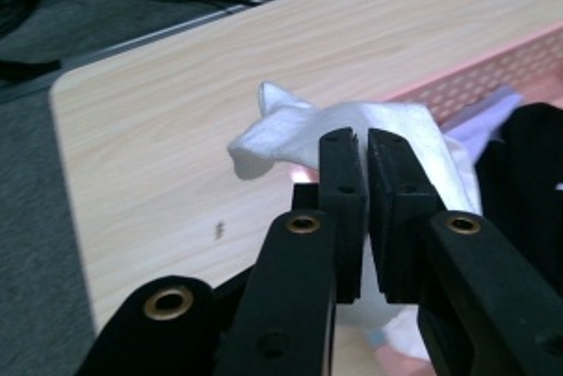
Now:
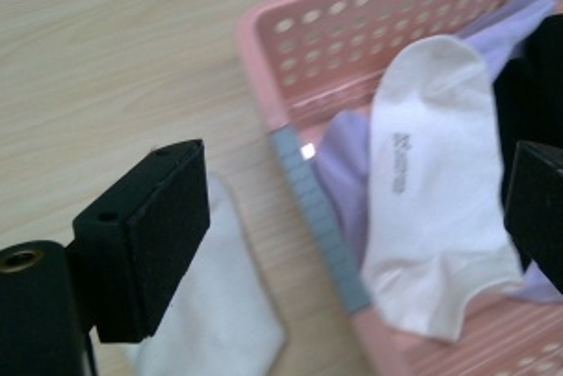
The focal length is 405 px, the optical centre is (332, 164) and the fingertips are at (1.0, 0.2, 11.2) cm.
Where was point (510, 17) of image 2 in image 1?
[486, 111]
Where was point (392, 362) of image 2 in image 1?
out of view
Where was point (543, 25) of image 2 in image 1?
[513, 114]
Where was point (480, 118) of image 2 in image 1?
[466, 191]
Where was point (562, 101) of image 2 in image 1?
[527, 176]
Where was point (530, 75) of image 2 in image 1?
[503, 155]
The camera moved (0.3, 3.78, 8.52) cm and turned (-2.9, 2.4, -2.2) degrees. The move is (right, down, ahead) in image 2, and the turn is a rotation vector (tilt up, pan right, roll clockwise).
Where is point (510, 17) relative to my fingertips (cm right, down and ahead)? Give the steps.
In image 1: (486, 111)
Lens distortion: small
Without the rotation = (486, 111) rotated by (2.9, -2.4, 2.2) degrees = (470, 97)
Shift in y = 97 − 17 = 80 px
Pixels from centre = 97 − 164 = -67 px
Depth = (focal length × move down − pixels from centre × move ahead) / shift = (405 × 3.78 − (-67) × 8.52) / 80 = (1530.9 − (-570.84)) / 80 = 2101.74 / 80 = 26.3 cm
Right of the camera = (x − centre x) × depth / focal length = (510 − 332) × 26.3 / 405 = 11.6 cm
Down from the camera = (y − centre y) × depth / focal length = (17 − 164) × 26.3 / 405 = -9.5 cm
Offset = (right, down, depth) − fingertips = (11.6, -9.5, 26.3) − (1.0, 0.2, 11.2) = (10.6, -9.7, 15.1) cm
Between the fingers? no
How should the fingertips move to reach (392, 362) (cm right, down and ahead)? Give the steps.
In image 1: out of view, so can't triangulate
Estimated depth ≈ 14.1 cm
Right of the camera = (x − centre x) × depth / focal length = (392 − 332) × 14.1 / 405 = 2.1 cm
Down from the camera = (y − centre y) × depth / focal length = (362 − 164) × 14.1 / 405 = 6.9 cm
Offset = (right, down, depth) − fingertips = (2.1, 6.9, 14.1) − (1.0, 0.2, 11.2) = (1.1, 6.7, 2.9) cm
Between the fingers? no
